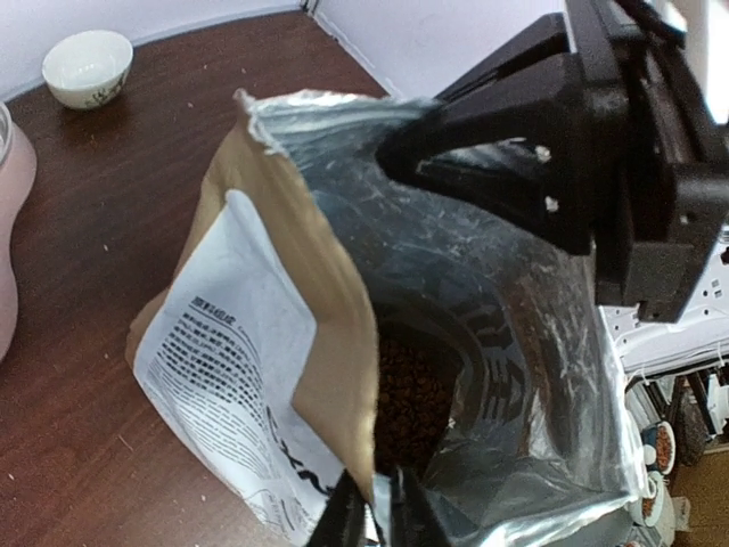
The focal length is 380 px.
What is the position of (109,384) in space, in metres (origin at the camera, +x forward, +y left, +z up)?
(0.293, 0.248, -0.094)

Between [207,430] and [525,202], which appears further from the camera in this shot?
[207,430]

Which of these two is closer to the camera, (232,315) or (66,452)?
(232,315)

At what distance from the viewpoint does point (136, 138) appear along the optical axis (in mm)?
382

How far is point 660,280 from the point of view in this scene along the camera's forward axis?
73mm

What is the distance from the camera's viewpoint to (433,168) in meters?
0.120

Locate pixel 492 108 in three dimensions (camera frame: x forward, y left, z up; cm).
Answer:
(8.7, -3.0, 4.4)

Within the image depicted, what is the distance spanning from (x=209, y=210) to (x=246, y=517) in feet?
1.026

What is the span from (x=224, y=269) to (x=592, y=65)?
0.439 feet

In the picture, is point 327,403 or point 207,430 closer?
point 327,403

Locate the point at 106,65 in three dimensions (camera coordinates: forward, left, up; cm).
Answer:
(35.4, 34.4, 28.1)

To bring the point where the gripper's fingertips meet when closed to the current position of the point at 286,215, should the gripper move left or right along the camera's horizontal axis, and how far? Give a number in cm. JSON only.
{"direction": "left", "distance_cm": 2.5}

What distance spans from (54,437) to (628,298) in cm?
41.8

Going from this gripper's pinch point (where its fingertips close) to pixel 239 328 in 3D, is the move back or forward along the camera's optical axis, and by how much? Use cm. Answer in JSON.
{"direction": "forward", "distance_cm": 5.1}

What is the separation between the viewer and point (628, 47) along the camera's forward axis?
7.1cm

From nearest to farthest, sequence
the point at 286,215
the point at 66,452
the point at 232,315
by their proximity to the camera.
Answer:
the point at 286,215, the point at 232,315, the point at 66,452

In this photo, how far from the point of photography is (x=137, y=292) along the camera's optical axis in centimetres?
33.4

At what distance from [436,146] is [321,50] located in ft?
2.027

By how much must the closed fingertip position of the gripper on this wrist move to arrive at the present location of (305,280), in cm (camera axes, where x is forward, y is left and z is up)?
(1.3, 2.0, 5.4)

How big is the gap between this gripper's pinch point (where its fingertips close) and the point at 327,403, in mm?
26

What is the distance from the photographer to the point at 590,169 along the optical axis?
0.076 m

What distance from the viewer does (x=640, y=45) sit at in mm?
69

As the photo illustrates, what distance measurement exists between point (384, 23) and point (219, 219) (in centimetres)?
66.0

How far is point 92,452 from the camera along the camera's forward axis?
26.2 cm

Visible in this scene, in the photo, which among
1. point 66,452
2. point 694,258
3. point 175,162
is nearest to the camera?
point 694,258

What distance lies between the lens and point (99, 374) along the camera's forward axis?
0.955 ft

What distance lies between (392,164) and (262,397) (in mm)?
105
